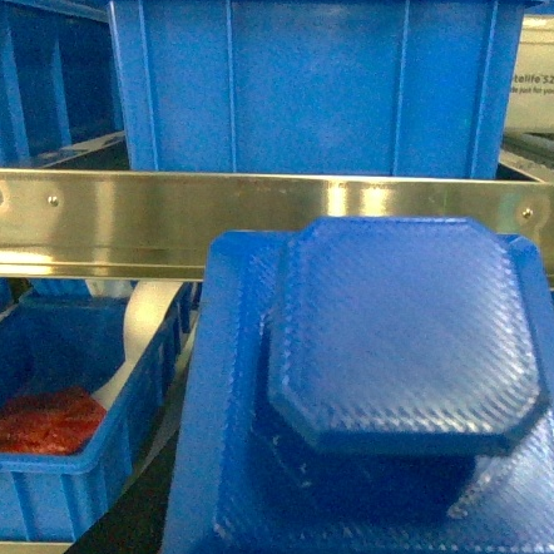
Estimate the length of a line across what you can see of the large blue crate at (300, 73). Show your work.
True span: about 31.3 cm
Opposite edges: (118, 69), (510, 79)
Span in pixels = sqrt((510 - 118)^2 + (79 - 69)^2) = 392 px
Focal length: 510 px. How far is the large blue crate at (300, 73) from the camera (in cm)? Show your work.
Depth = focal length * true span / span in pixels = 510 * 31.3 / 392 = 40.7 cm
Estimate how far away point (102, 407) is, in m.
0.965
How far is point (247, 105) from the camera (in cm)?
41.0
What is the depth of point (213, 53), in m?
0.393
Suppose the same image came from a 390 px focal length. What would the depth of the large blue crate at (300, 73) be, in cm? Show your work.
Depth = focal length * true span / span in pixels = 390 * 31.3 / 392 = 31.1 cm
